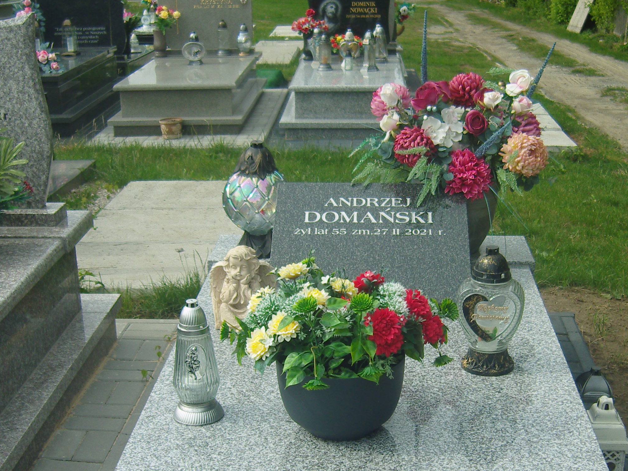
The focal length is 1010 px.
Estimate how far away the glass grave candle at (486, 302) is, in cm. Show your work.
Endpoints: (497, 246), (475, 374)
Physical size: about 33.8 cm
Size in pixels = sqrt((497 - 475)^2 + (374 - 246)^2) = 130 px
Depth = focal length * physical size / size in pixels = 1010 * 33.8 / 130 = 262.6 cm
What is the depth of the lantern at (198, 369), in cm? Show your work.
Endpoints: (193, 299), (200, 425)
Physical size: about 29.8 cm
Size in pixels = sqrt((200 - 193)^2 + (425 - 299)^2) = 126 px
Depth = focal length * physical size / size in pixels = 1010 * 29.8 / 126 = 238.9 cm
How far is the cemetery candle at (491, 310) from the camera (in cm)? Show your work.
Endpoints: (492, 244), (492, 376)
Physical size: about 34.0 cm
Size in pixels = 376 - 244 = 132 px
Depth = focal length * physical size / size in pixels = 1010 * 34.0 / 132 = 260.2 cm
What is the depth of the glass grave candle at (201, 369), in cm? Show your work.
Endpoints: (194, 298), (199, 425)
Physical size: about 29.8 cm
Size in pixels = sqrt((199 - 194)^2 + (425 - 298)^2) = 127 px
Depth = focal length * physical size / size in pixels = 1010 * 29.8 / 127 = 237.0 cm
